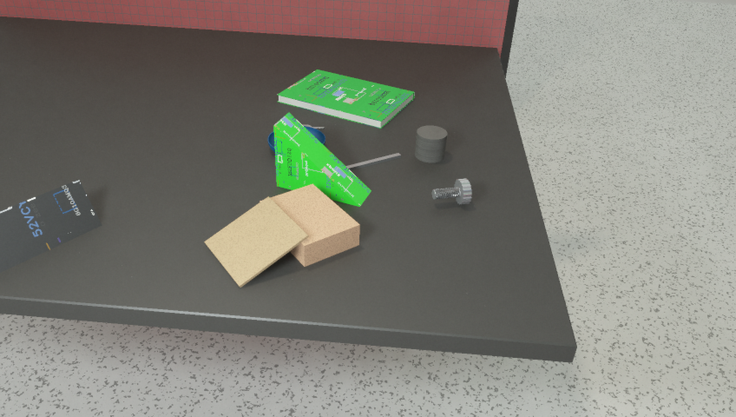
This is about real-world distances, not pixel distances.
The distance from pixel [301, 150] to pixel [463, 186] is 9.5 inches.
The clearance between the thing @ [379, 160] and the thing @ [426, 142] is 1.0 inches.
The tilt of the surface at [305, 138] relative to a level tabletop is 37°.
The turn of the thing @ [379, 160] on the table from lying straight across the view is 30°.
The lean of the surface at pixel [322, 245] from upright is 0°.
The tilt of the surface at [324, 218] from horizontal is 0°.
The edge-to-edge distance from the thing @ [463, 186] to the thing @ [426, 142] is 4.0 inches.
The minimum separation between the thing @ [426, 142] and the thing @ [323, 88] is 3.9 inches.
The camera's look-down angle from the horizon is 34°.
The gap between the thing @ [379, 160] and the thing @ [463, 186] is 5.4 inches.
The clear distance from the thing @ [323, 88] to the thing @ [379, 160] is 4.0 inches.
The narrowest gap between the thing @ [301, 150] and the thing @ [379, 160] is 0.6 inches.
